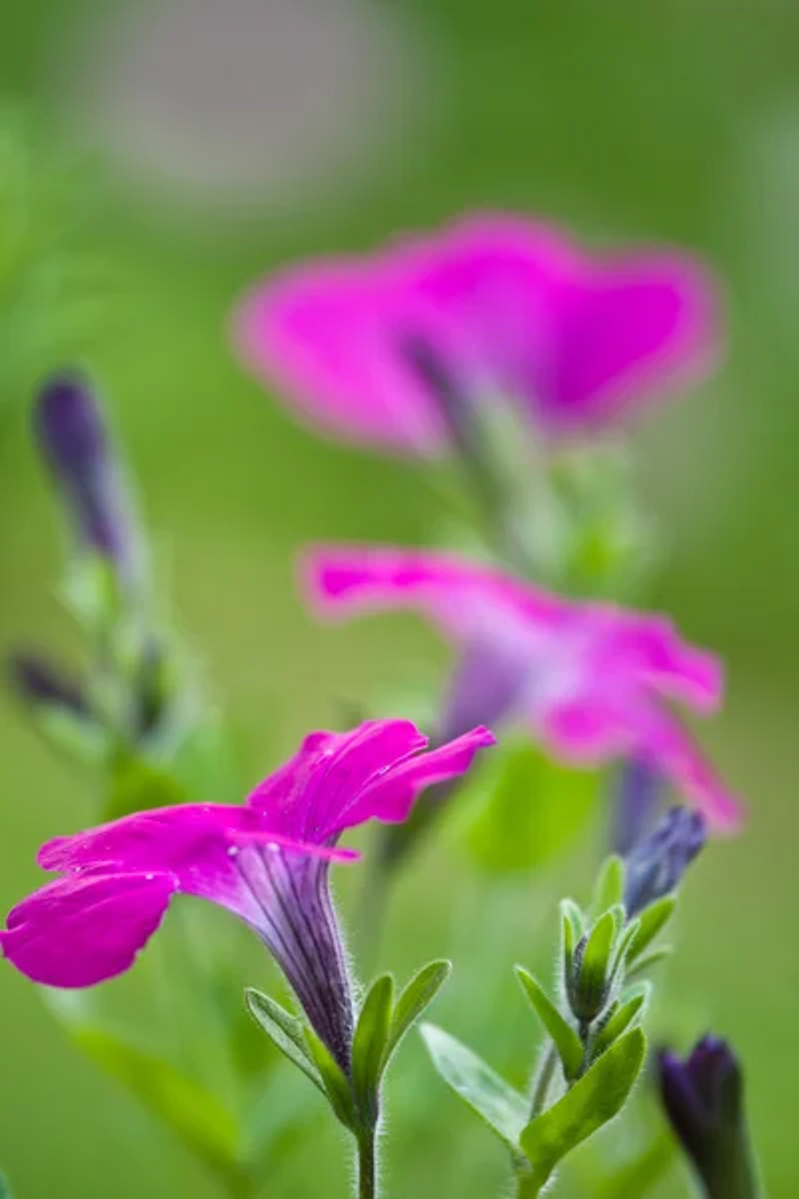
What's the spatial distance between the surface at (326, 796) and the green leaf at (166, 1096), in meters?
0.071 m.
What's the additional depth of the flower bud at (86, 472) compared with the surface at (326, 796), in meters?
0.078 m.
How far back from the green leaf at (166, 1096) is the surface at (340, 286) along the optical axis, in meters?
0.066 m.
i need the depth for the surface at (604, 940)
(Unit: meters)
0.226 m.
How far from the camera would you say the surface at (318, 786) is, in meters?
0.221 m.
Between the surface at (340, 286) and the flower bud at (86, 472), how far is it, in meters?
0.060 m.
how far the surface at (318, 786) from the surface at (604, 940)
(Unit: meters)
0.028 m.
